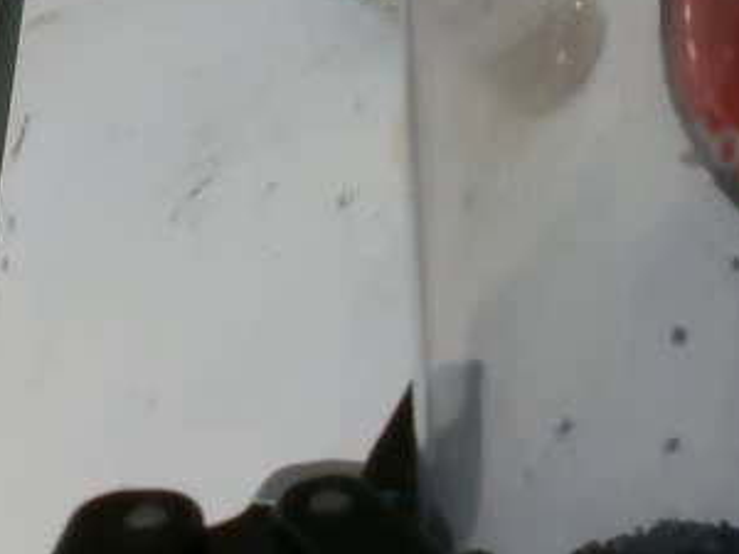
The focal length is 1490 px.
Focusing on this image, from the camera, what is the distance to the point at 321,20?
422mm

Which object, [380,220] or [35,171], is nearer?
[380,220]

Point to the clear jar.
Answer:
(725, 139)

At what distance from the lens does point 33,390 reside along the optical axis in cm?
44.9

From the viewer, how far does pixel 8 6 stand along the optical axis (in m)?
0.790

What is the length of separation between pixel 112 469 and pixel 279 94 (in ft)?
0.370

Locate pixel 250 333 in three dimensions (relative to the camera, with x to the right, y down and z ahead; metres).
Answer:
(-0.031, 0.014, 0.384)

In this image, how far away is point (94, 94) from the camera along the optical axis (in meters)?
0.503

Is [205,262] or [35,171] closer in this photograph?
[205,262]

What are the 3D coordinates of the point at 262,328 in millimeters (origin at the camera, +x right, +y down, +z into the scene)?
(-27, 13, 380)

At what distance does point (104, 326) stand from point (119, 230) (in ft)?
0.110

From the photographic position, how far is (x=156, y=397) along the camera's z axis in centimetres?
40.1

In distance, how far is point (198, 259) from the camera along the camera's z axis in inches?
16.35

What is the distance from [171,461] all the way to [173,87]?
13.5cm

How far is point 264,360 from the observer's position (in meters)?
0.375

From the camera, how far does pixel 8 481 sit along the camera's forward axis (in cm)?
43.8
